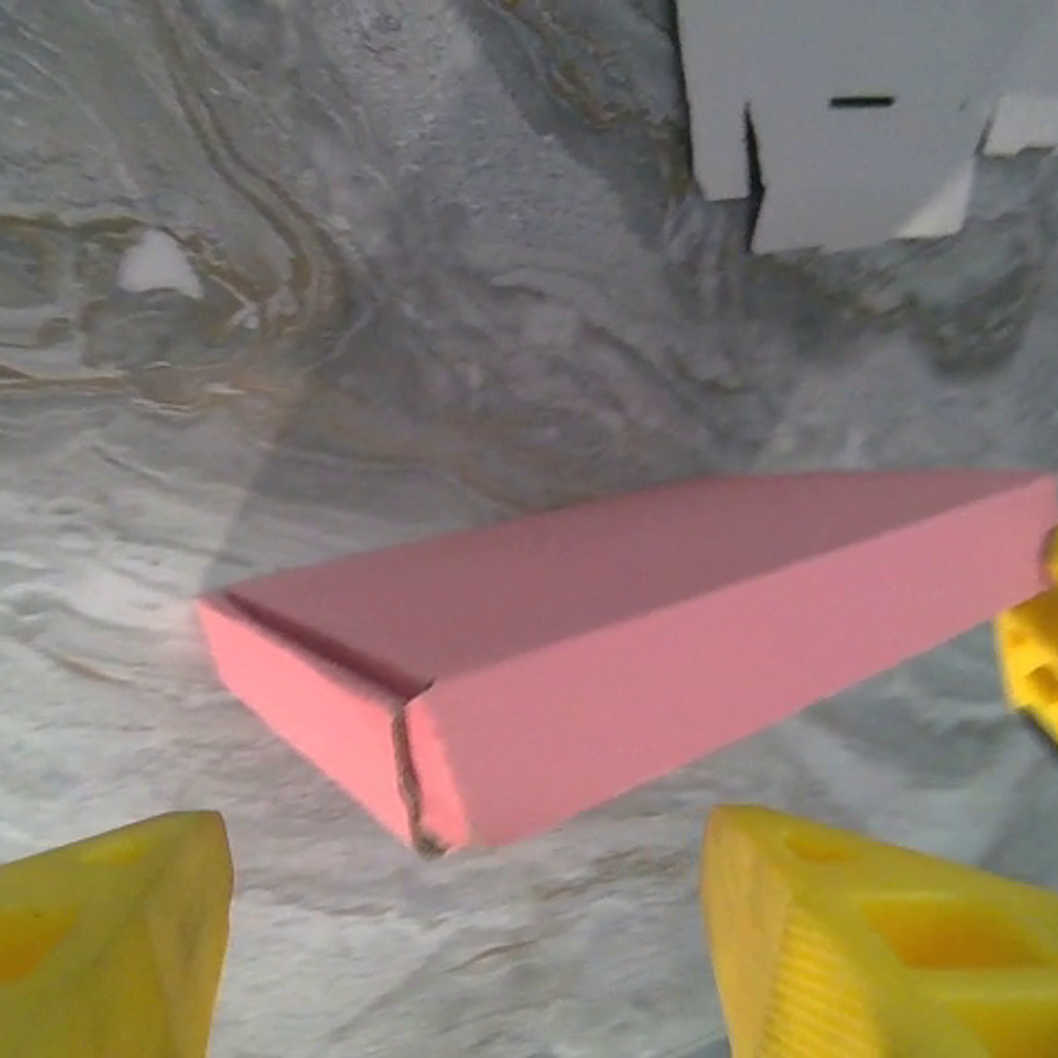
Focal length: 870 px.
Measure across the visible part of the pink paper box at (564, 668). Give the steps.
True size: about 19.8 cm
Opposite edges: (278, 734), (1041, 559)
Apparent size = sqrt((1041 - 278)^2 + (734 - 559)^2) = 783 px
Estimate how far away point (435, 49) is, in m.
0.28
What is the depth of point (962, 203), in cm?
39.0
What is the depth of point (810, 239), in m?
0.36
